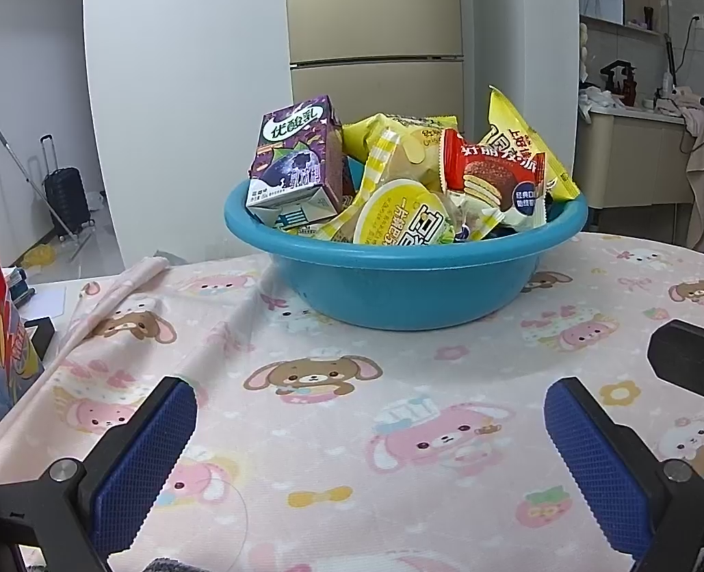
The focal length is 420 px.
Prompt: is there a red chocolate-pie packet here
Return a boolean.
Response: true

Prompt: Give a pixel on the purple drink carton, and its distance along the optical axis in centimeters.
Response: (297, 159), 31 cm

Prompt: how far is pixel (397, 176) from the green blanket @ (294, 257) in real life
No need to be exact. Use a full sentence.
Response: I'd need a view that shows the green blanket, and this one doesn't.

Prompt: How far away from the viewer does pixel (227, 60) sit? No need to be exact. Tell me briefly.
Response: Close to 149 cm.

